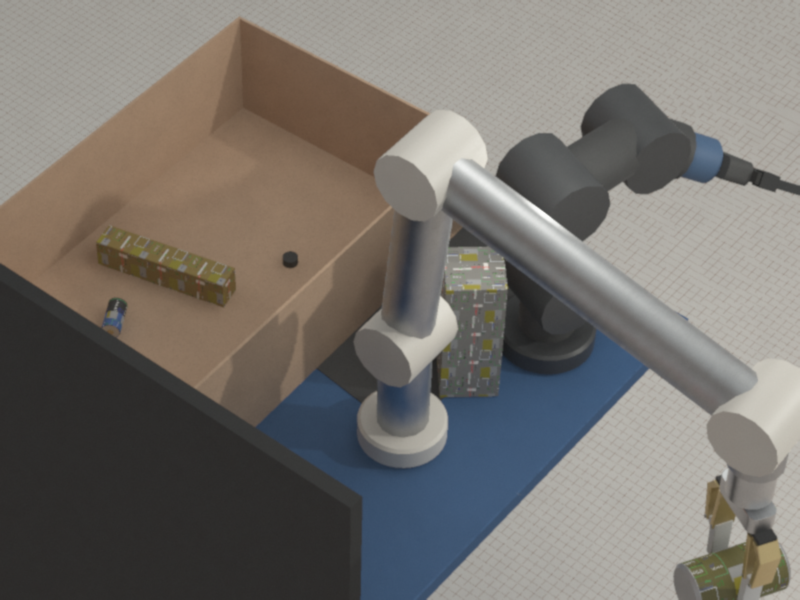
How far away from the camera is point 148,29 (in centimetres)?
451.3

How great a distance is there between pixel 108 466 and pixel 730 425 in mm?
767

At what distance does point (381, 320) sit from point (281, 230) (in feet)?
1.50

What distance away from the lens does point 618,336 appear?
235.4cm

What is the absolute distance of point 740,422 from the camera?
229.3 centimetres

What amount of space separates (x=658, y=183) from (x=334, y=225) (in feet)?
1.56

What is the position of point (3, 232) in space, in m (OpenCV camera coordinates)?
(-0.514, -0.088, 2.847)

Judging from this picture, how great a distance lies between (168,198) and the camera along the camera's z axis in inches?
121.08

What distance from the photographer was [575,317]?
2.82 metres

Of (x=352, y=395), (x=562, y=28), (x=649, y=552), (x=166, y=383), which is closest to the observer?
(x=166, y=383)

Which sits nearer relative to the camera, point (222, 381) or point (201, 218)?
point (222, 381)

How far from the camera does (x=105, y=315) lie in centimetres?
289.2

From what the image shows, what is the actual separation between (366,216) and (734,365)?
2.809 feet

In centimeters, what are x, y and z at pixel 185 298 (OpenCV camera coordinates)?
(-28.8, -0.2, 294.5)

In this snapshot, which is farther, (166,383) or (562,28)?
(562,28)

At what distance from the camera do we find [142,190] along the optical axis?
3.08 meters

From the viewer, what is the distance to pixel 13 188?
4.18 meters
